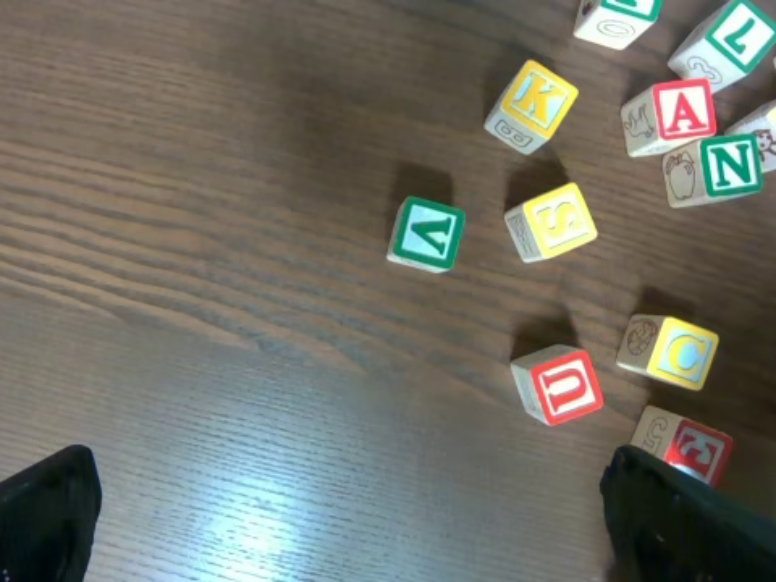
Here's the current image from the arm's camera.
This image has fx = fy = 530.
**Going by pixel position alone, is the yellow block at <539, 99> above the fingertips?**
Yes.

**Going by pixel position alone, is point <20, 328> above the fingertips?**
Yes.

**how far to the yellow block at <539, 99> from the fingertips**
23.1 cm.

